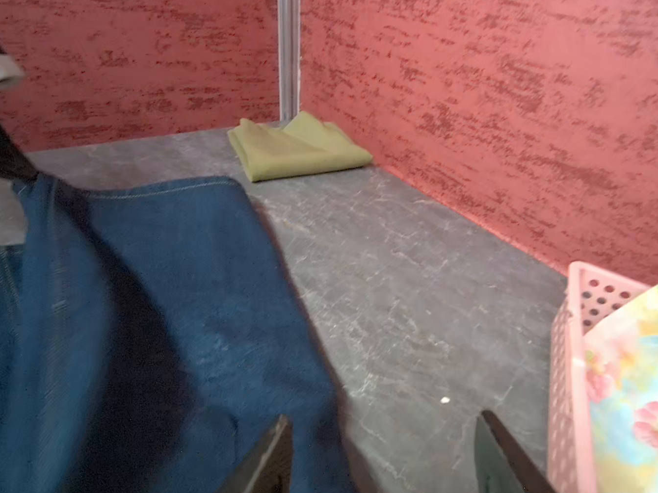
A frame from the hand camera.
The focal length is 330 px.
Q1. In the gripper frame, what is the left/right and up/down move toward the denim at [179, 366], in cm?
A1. Shift 16.3 centimetres left and 11.3 centimetres down.

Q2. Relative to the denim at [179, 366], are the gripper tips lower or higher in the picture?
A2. In the picture, the gripper tips appear lower than the denim at [179, 366].

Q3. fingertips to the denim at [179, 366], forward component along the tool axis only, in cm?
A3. Around 13.5 centimetres to go.

